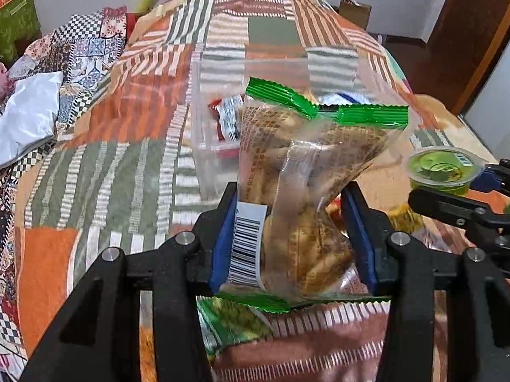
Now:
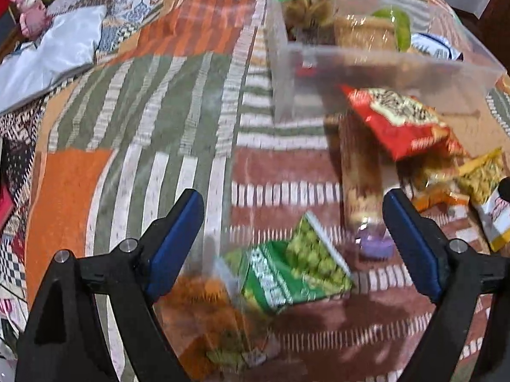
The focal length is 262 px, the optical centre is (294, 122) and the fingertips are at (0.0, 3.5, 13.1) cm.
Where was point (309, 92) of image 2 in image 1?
[228, 170]
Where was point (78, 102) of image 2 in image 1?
[44, 184]
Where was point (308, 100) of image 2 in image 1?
[228, 177]
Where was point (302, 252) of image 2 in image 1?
[224, 307]
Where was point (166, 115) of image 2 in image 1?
[116, 199]
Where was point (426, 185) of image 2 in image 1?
[338, 243]
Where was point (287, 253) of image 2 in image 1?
[214, 308]
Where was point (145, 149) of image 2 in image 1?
[102, 230]
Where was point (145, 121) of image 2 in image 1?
[100, 206]
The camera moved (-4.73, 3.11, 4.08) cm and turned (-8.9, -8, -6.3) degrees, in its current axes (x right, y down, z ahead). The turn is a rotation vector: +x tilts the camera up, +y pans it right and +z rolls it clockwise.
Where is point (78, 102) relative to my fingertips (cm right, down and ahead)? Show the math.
Same point in image 1: (44, 184)
Lens distortion: too large to triangulate
Depth ≈ 21.6 cm
Right of the camera ≈ -24.1 cm
Down from the camera ≈ -2.2 cm
Offset = (right, down, depth) - fingertips = (-24.1, -2.2, 21.6) - (0.0, 3.5, 13.1) = (-24.1, -5.7, 8.5) cm
Between the fingers? no
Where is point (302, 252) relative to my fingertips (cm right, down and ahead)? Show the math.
Same point in image 1: (224, 307)
Lens distortion: too large to triangulate
Depth ≈ 14.2 cm
Right of the camera ≈ 0.5 cm
Down from the camera ≈ 7.7 cm
Offset = (right, down, depth) - fingertips = (0.5, 7.7, 14.2) - (0.0, 3.5, 13.1) = (0.5, 4.2, 1.1) cm
Between the fingers? no
